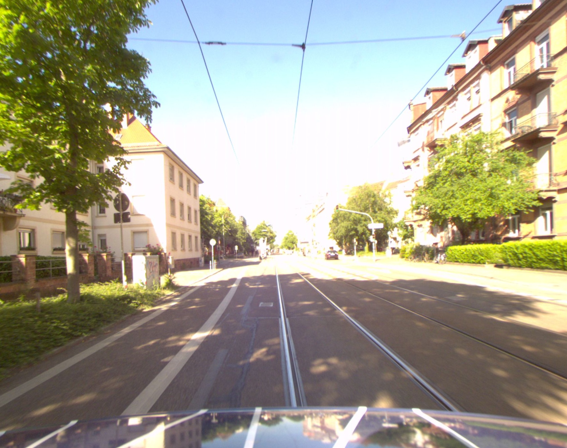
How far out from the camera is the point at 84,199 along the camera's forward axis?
23.8ft

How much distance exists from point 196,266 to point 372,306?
27.1 m

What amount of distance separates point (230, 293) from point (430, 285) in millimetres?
8516

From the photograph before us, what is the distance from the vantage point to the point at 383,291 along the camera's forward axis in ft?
40.8

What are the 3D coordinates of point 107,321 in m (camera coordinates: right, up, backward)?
(-4.26, -2.33, -6.86)

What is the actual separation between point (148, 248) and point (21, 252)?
857cm

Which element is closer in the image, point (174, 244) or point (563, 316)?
point (563, 316)

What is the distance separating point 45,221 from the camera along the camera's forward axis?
740 inches

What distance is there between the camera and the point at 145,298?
9835 millimetres

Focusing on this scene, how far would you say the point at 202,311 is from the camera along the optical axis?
8.55 metres

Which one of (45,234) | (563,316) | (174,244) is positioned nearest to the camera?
(563,316)

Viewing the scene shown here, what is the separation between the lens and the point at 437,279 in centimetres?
1604

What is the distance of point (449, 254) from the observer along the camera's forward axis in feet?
74.0

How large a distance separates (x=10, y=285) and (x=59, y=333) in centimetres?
705

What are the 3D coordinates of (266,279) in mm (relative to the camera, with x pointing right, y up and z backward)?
(-1141, -3419, -18308)

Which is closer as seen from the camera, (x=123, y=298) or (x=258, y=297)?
(x=123, y=298)

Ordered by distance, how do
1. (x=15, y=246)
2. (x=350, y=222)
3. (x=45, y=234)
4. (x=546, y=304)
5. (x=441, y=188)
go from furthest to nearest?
(x=350, y=222) > (x=441, y=188) > (x=45, y=234) > (x=15, y=246) > (x=546, y=304)

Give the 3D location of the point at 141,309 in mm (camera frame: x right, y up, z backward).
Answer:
(-4260, -2533, -8598)

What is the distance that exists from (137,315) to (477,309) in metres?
9.08

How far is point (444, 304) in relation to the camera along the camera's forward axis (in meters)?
9.28

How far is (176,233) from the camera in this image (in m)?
27.2

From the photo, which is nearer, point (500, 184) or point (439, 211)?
point (500, 184)

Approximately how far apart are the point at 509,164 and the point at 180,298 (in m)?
21.3
